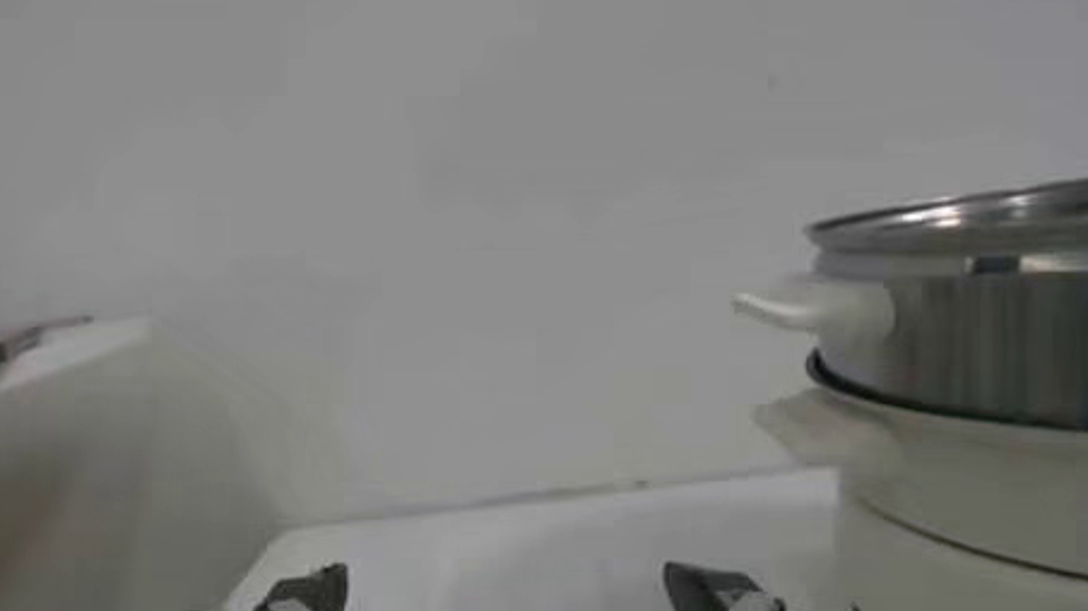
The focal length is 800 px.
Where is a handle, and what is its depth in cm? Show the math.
Pixel: (836, 309)
Edge pixels: (735, 298), (893, 317)
Size in pixels = √((893 - 735)² + (317 - 298)²) = 159 px
True size ≈ 7.0 cm
Distance = focal length · true size / size in pixels = 800 · 7.0 / 159 = 35.2 cm
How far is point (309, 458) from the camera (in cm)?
72.8
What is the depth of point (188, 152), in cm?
67.8
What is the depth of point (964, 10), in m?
0.602
